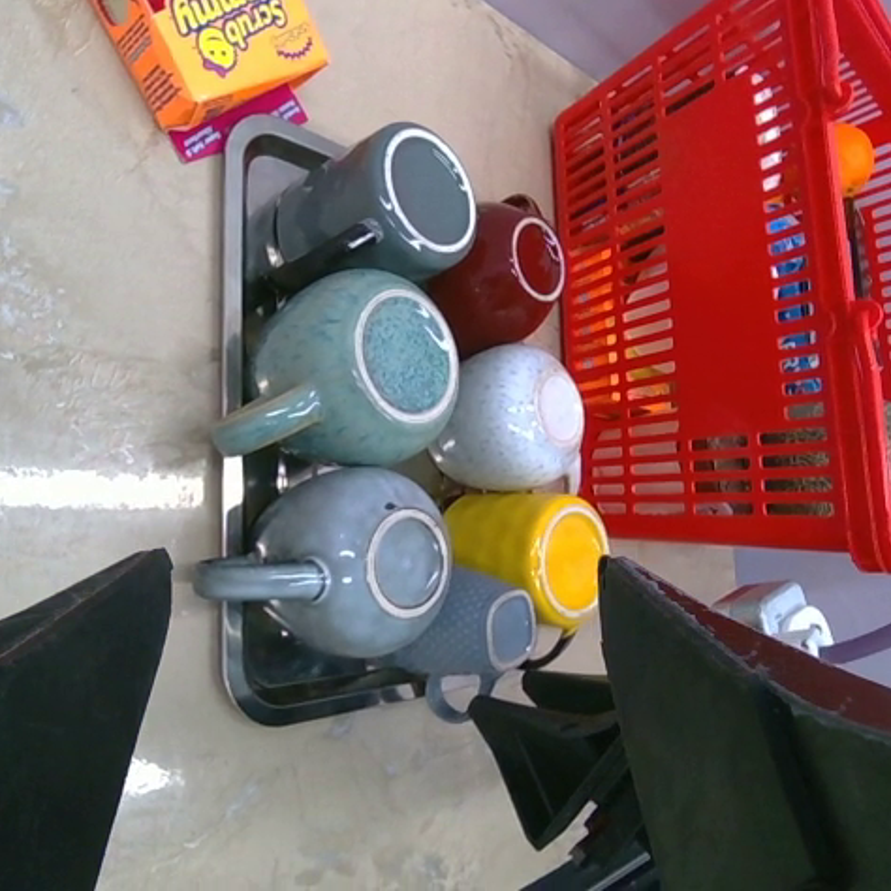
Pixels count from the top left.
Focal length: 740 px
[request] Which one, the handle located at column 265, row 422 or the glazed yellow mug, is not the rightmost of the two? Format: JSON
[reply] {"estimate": "the handle"}
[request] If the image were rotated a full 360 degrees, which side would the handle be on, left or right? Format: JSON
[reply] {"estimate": "left"}
